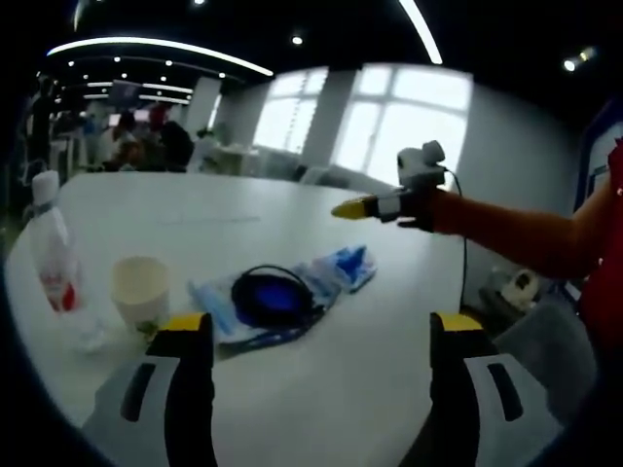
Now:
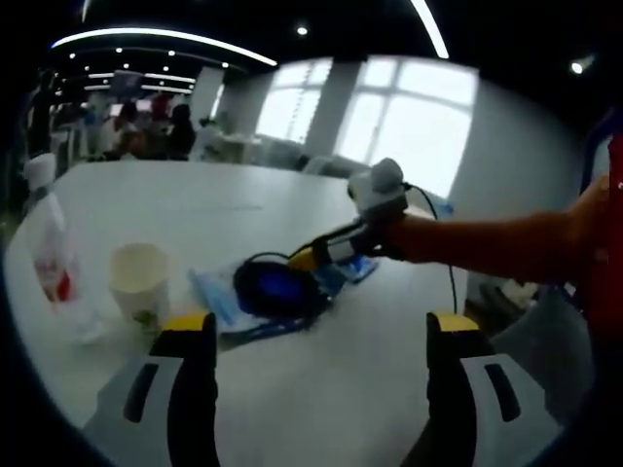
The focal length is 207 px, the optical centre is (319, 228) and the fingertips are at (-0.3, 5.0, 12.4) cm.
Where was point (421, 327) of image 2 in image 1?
[418, 333]
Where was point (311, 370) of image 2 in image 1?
[307, 378]
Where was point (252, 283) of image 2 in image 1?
[249, 295]
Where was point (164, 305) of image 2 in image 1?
[165, 316]
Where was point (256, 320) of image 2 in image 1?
[253, 331]
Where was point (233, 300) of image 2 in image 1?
[231, 311]
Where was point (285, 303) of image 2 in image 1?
[282, 313]
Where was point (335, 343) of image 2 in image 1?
[331, 352]
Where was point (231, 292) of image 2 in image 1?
[229, 304]
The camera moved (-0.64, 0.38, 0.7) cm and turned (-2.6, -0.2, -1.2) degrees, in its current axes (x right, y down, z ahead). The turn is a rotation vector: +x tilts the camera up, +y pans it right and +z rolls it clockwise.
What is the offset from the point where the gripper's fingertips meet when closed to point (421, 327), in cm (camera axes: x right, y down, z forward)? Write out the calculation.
Same point in image 1: (418, 333)
Lens distortion: too large to triangulate
Depth ≈ 28.6 cm
Right of the camera ≈ 16.8 cm
Down from the camera ≈ 16.5 cm
Offset = (right, down, depth) - fingertips = (16.8, 16.5, 28.6) - (-0.3, 5.0, 12.4) = (17.1, 11.5, 16.2) cm
Would the fingertips close on that exact spot? no
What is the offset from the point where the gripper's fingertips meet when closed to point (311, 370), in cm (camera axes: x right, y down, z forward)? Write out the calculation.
Same point in image 1: (307, 378)
Lens distortion: too large to triangulate
Depth ≈ 18.0 cm
Right of the camera ≈ -0.9 cm
Down from the camera ≈ 14.9 cm
Offset = (right, down, depth) - fingertips = (-0.9, 14.9, 18.0) - (-0.3, 5.0, 12.4) = (-0.6, 9.9, 5.6) cm
Would the fingertips close on that exact spot? no
